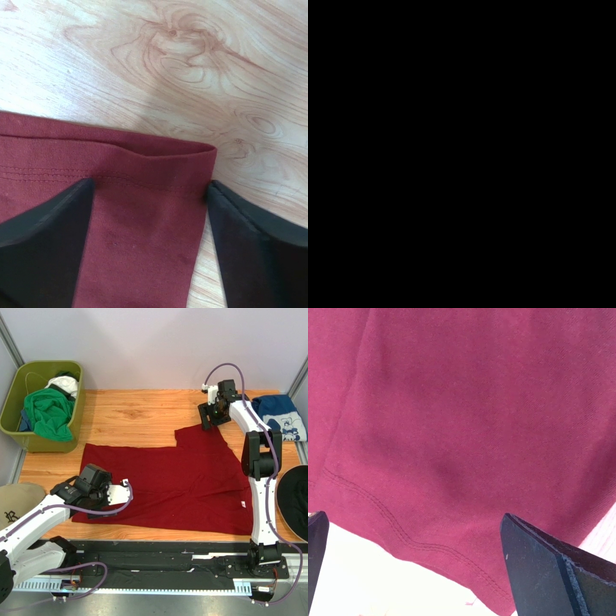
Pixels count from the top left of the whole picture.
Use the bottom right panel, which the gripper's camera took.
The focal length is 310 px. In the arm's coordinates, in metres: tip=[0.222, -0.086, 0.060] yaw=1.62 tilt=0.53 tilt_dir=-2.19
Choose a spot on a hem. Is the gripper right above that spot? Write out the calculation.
Hem: at (397, 544)
Spot straight below the gripper: (448, 477)
Offset right in the picture ≈ -0.037 m
Offset up in the picture ≈ -0.070 m
Picture right, in the arm's axes = (cos(yaw), sin(yaw)) = (cos(1.62), sin(1.62)) = (-0.049, 0.999)
Picture up, in the arm's axes = (-sin(yaw), cos(yaw)) = (-0.999, -0.049)
Move = offset right × picture right + offset up × picture up = -0.037 × (-0.049, 0.999) + (-0.070) × (-0.999, -0.049) = (0.072, -0.034) m
Goal = tip + move = (0.222, -0.086) + (0.072, -0.034) = (0.294, -0.120) m
Distance to move = √(0.072² + (-0.034)²) = 0.080 m
Lined up (within 0.02 m)? 0.080 ≥ 0.02, so no
